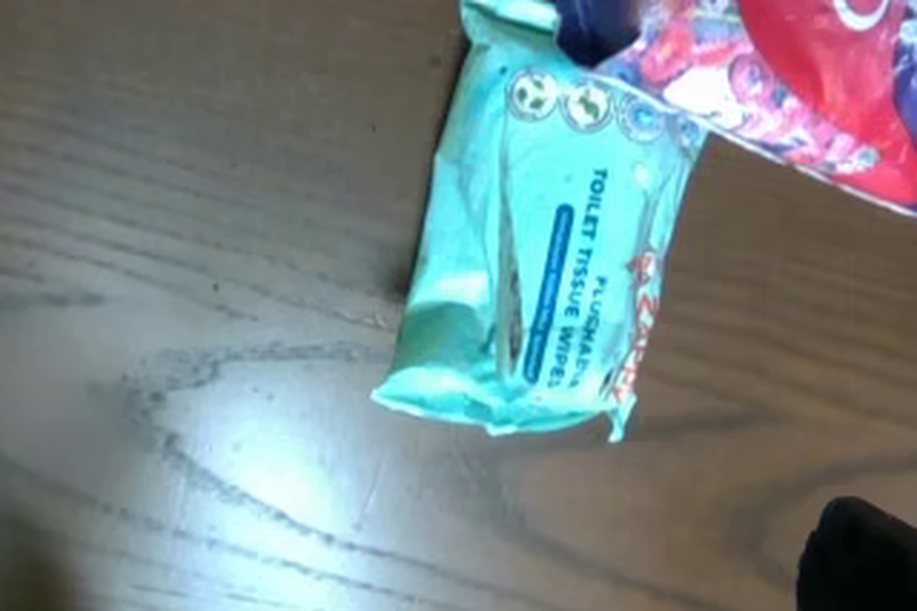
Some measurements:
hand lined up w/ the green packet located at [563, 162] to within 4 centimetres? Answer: no
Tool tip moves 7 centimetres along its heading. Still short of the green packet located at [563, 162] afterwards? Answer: yes
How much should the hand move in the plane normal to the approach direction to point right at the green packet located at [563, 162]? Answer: 5.5 centimetres right, 2.3 centimetres down
